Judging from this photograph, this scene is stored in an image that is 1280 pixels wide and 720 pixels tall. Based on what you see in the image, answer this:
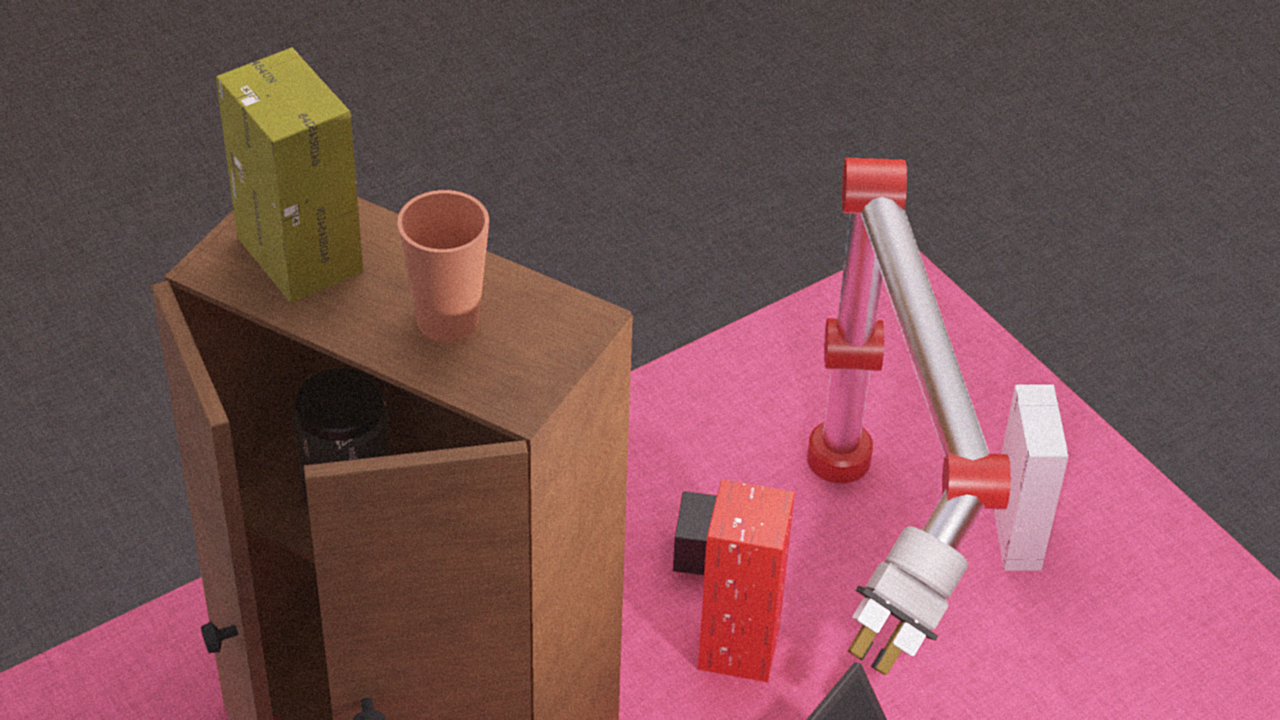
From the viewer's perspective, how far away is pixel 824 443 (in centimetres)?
250.3

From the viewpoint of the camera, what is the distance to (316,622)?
235.9 centimetres

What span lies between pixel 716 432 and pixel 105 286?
1.36 m

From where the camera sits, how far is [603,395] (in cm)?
188.2

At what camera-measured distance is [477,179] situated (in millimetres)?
3752

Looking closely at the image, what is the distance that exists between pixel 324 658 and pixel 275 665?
0.05 m

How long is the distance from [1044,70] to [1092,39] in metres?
0.13

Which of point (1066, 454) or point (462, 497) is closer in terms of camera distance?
point (462, 497)

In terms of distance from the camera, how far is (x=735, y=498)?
2222 mm

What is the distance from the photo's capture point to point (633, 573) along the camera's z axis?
95.33 inches

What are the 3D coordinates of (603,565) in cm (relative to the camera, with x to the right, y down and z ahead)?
(-3.2, 17.9, 204.7)

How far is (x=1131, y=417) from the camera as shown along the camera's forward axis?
11.253 feet

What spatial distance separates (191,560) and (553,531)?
1416 mm

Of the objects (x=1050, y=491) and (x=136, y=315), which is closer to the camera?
(x=1050, y=491)

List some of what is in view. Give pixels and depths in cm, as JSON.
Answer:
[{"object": "box", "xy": [1031, 476], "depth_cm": 232.9}]

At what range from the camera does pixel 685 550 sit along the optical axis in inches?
94.35

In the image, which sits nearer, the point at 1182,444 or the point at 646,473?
the point at 646,473

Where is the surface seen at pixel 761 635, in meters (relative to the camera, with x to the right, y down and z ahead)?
(0.118, 0.267, 2.278)
